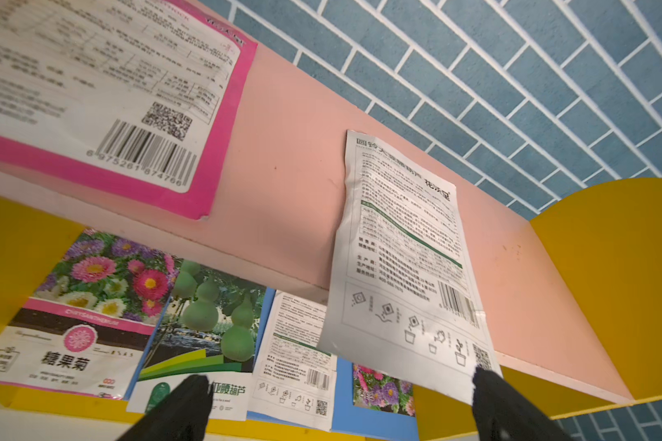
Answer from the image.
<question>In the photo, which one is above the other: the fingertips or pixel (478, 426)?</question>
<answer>the fingertips</answer>
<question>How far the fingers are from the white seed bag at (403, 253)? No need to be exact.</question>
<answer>8 cm</answer>
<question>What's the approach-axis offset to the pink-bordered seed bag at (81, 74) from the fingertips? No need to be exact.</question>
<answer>7 cm</answer>
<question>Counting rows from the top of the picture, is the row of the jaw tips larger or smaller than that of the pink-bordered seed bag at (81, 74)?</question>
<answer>larger</answer>
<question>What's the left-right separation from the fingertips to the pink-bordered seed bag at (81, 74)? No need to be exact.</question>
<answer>left 11 cm</answer>
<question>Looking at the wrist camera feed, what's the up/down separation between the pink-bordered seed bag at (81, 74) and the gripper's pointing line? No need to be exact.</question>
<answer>up 9 cm</answer>
